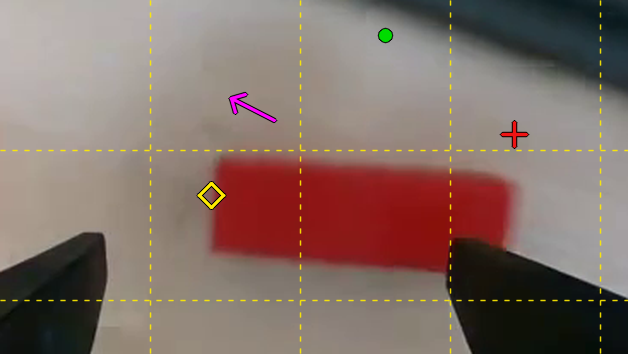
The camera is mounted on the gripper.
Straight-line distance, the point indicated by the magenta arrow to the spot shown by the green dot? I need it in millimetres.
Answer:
approx. 45 millimeters
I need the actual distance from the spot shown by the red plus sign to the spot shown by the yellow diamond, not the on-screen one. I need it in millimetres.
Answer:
approx. 85 millimeters
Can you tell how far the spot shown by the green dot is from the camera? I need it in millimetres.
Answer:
approx. 152 millimeters
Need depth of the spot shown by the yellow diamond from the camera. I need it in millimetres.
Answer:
approx. 157 millimeters
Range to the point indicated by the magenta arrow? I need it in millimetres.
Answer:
approx. 152 millimeters
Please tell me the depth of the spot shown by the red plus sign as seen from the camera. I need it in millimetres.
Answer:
approx. 160 millimeters
